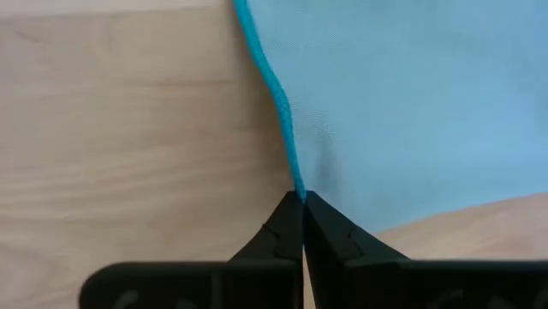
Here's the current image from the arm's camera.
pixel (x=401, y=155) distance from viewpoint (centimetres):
13.9
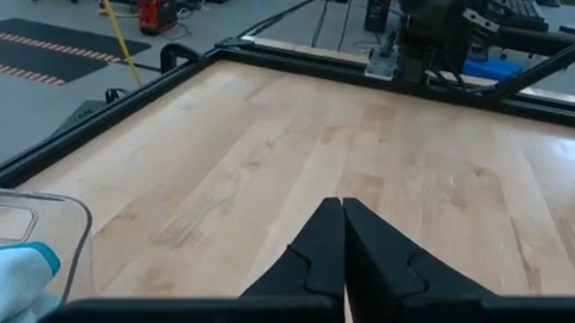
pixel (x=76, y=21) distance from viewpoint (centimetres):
364.3
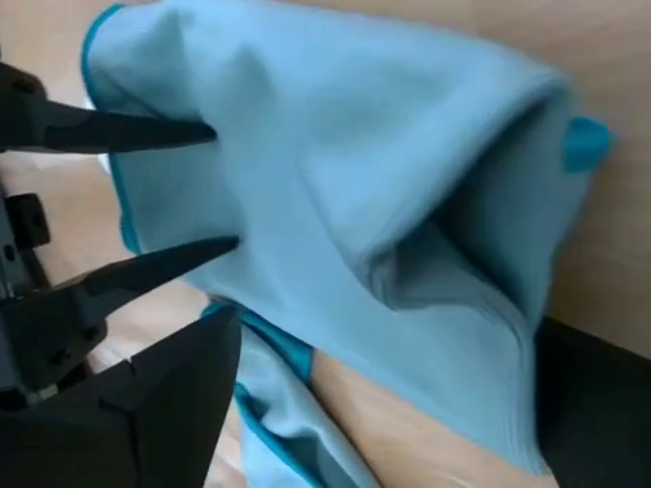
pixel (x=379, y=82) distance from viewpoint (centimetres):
10.1
